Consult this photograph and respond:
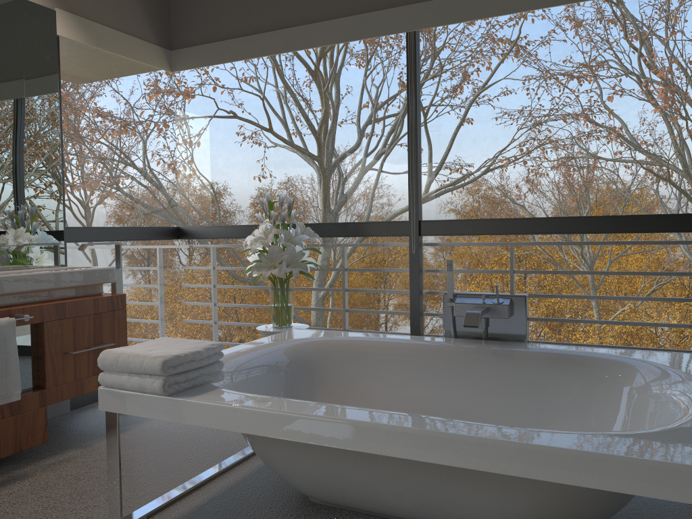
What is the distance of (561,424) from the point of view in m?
2.40

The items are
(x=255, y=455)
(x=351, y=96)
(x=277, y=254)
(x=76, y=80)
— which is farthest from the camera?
(x=76, y=80)

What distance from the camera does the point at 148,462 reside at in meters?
2.70

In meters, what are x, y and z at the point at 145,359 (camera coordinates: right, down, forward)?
(-0.65, 0.35, 1.95)

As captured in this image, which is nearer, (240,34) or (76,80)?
(240,34)

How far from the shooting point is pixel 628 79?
4756mm

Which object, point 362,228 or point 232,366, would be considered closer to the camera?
point 232,366

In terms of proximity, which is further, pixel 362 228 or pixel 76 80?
pixel 76 80

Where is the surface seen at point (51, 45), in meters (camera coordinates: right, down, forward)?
(-1.67, -1.17, 3.38)

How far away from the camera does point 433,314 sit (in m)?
6.80

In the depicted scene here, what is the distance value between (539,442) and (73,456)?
2.25m

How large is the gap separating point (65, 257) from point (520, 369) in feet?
8.52

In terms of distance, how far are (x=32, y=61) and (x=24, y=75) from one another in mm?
96

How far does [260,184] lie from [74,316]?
136 inches

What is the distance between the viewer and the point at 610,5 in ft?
48.4

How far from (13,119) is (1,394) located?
1474 millimetres

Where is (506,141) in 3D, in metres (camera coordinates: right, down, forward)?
(1.36, -0.95, 5.08)

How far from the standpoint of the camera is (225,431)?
3109 millimetres

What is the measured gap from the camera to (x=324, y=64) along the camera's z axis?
16.2 meters

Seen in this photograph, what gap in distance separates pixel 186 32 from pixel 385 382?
290 centimetres

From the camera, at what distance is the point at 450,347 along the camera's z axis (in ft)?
8.95

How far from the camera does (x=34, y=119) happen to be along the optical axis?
329cm

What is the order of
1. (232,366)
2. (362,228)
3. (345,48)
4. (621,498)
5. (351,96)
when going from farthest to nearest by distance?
1. (345,48)
2. (351,96)
3. (362,228)
4. (232,366)
5. (621,498)
